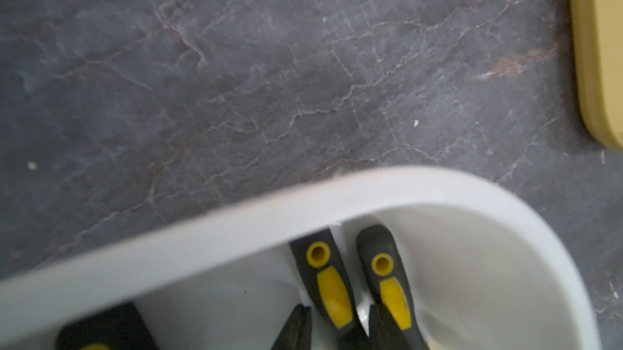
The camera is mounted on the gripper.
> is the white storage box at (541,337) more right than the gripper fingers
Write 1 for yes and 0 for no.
1
